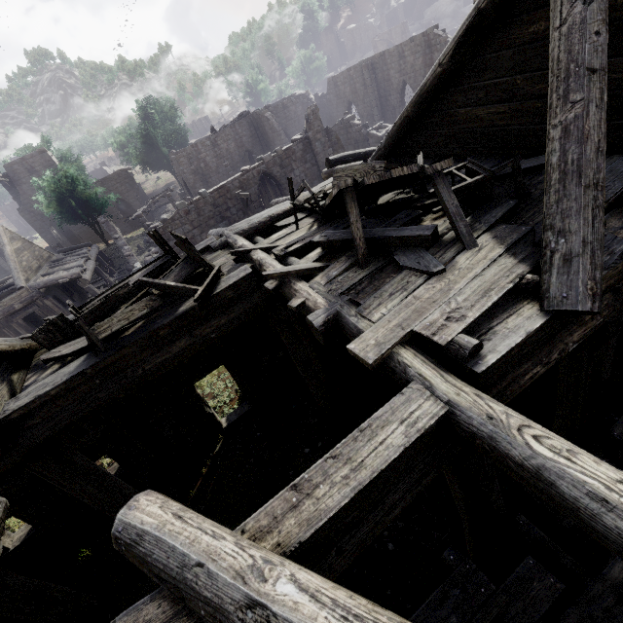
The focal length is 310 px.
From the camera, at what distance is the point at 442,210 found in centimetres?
474

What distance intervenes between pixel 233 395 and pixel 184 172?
101 feet

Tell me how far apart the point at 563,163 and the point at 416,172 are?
62.4 inches

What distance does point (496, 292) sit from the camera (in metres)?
3.08

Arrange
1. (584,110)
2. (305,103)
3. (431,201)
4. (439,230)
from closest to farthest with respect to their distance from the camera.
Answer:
1. (584,110)
2. (439,230)
3. (431,201)
4. (305,103)

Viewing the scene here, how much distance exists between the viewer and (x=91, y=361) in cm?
491

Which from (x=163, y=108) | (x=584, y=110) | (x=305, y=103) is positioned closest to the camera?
(x=584, y=110)

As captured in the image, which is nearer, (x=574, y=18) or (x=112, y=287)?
(x=574, y=18)

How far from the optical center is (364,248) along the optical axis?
428cm

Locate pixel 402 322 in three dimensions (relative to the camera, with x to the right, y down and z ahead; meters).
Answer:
(0.95, 0.12, 3.25)

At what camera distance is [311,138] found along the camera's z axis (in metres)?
19.9

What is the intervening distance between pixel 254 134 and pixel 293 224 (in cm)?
3554

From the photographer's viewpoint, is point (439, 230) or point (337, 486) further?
point (439, 230)

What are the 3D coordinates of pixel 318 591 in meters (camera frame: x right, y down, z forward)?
(0.04, 1.46, 1.63)

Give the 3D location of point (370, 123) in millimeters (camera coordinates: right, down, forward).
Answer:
(6688, -21391, 35375)

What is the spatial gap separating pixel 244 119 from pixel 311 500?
4156 cm

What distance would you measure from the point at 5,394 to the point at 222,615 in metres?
5.70

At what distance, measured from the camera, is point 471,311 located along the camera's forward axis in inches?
118

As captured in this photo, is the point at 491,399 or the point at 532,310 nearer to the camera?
the point at 491,399

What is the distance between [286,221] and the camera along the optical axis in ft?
24.2

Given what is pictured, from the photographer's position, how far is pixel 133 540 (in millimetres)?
2221

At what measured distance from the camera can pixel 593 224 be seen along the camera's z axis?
2.69 meters

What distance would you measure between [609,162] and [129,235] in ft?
133
